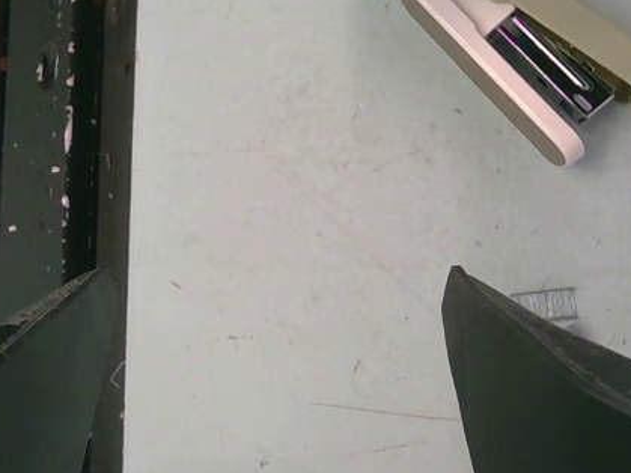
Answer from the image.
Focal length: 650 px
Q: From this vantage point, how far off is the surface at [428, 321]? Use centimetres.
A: Relative to the camera, the surface at [428, 321] sits at a depth of 29.1 cm.
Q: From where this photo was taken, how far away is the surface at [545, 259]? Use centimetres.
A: In this image, the depth of the surface at [545, 259] is roughly 28.3 cm.
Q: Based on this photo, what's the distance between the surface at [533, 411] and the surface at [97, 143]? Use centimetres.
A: The estimated distance from the surface at [97, 143] to the surface at [533, 411] is 28.8 cm.
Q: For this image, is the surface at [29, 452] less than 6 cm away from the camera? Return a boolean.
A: false
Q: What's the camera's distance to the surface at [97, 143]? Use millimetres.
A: The surface at [97, 143] appears at a camera distance of 335 mm.
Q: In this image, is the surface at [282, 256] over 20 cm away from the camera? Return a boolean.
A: true
